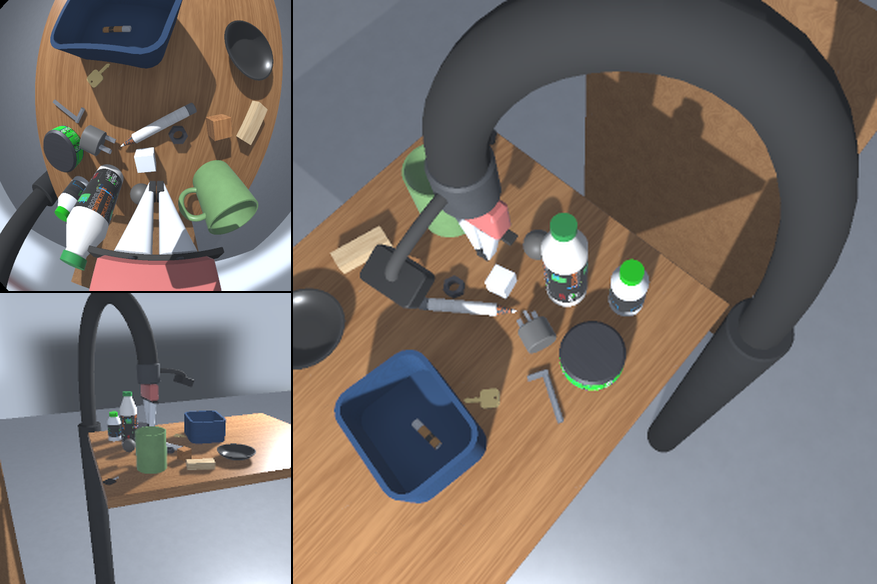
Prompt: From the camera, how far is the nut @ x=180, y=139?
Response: about 20.0 cm

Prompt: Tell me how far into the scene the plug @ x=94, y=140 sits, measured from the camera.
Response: about 18.2 cm

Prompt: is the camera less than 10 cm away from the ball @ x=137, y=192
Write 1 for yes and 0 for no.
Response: 0

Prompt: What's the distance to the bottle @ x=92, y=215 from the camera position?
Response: about 13.2 cm

